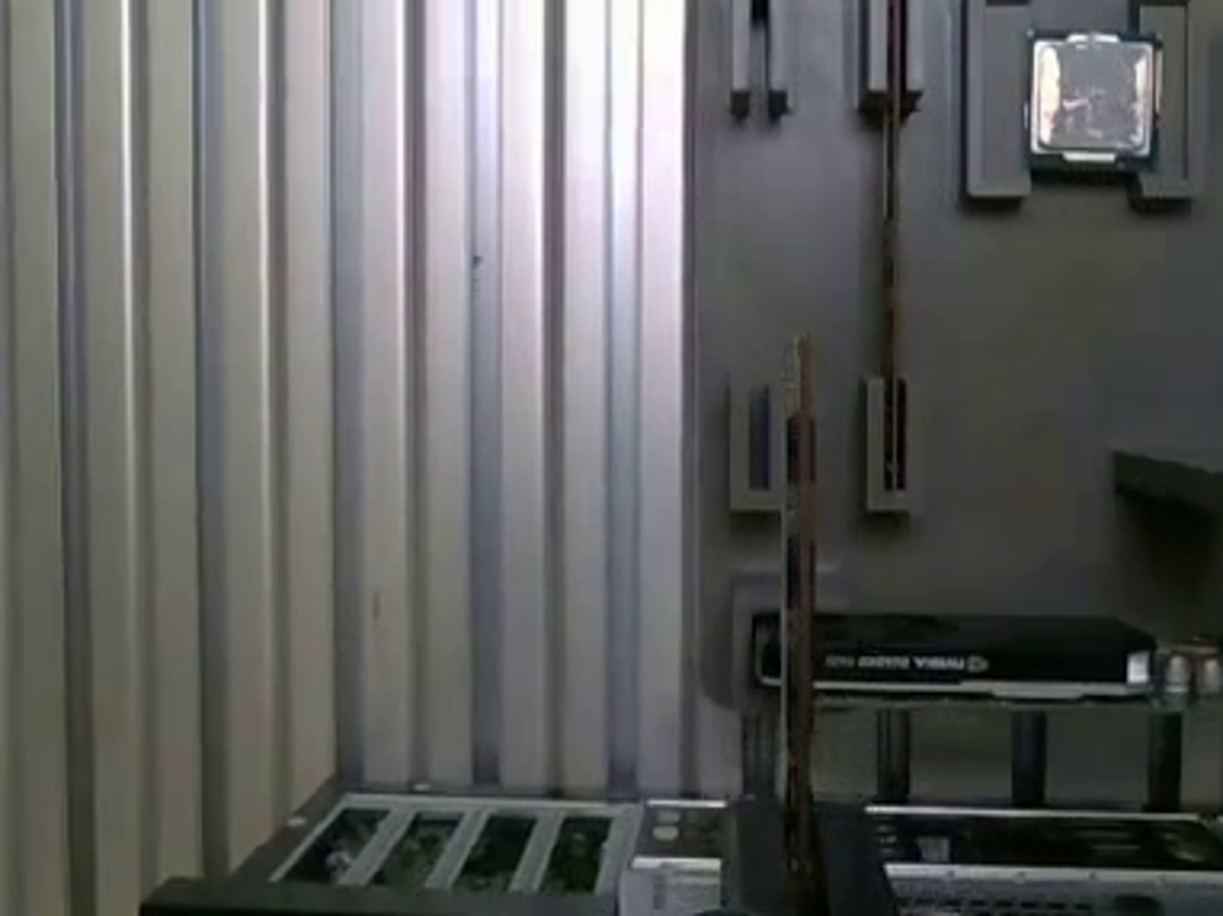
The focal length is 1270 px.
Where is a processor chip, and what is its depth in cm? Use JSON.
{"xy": [1093, 107], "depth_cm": 33.6}
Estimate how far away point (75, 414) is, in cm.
36.4
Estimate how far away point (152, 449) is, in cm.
36.3
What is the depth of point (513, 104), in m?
0.358
